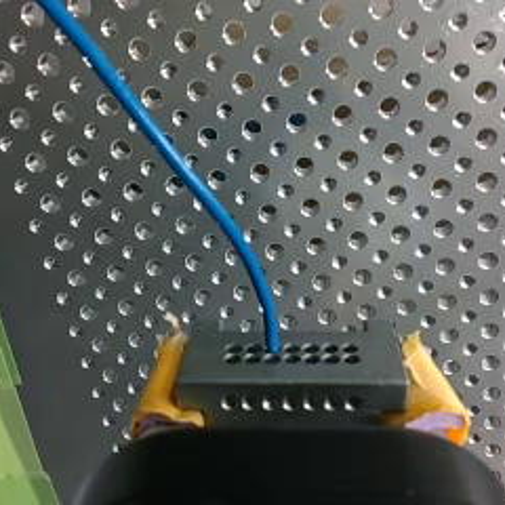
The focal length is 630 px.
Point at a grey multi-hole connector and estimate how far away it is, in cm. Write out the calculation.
Position in the image: (333, 381)
Edges: (179, 374), (405, 374)
Apparent size = 405 - 179 = 226 px
Actual size ≈ 4.0 cm
Distance = focal length * actual size / apparent size = 630 * 4.0 / 226 = 11.2 cm
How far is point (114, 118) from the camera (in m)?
0.278
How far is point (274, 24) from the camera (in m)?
0.259
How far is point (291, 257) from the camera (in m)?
0.307
